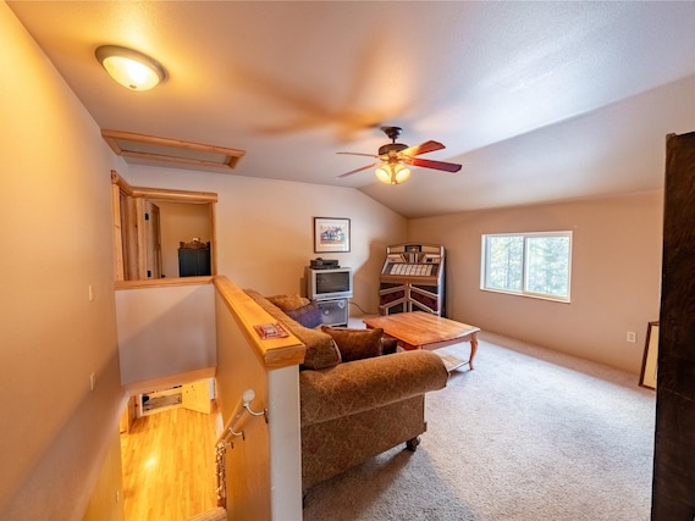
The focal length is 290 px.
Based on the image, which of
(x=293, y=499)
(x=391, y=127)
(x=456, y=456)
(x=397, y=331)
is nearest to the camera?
(x=293, y=499)

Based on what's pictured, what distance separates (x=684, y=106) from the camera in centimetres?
203

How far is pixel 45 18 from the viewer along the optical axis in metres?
1.32

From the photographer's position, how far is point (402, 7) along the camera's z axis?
50.8 inches

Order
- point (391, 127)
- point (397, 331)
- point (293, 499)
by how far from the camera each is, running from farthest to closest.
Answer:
1. point (397, 331)
2. point (391, 127)
3. point (293, 499)

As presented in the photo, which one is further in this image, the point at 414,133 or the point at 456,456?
the point at 414,133

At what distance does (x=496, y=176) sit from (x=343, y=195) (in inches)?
101

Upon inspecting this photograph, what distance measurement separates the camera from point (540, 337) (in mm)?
4115

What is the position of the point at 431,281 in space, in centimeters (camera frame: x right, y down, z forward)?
(146, 37, 500)

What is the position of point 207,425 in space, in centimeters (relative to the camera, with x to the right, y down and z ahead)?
(-212, 248, 425)

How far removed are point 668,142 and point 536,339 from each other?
12.8ft

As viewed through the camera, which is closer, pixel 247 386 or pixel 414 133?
pixel 247 386

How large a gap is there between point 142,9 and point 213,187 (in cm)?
313

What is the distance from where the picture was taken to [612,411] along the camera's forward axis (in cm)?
250

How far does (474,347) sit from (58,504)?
354 centimetres

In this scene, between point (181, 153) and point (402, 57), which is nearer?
point (402, 57)

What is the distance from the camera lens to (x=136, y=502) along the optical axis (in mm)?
2978

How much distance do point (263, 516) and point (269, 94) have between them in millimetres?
2471

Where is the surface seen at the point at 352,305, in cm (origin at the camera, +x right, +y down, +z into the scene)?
(8, 90, 566)

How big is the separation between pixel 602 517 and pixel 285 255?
435cm

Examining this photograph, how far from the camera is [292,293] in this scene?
193 inches

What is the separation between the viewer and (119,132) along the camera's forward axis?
2621 mm

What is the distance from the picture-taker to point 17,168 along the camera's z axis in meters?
1.29
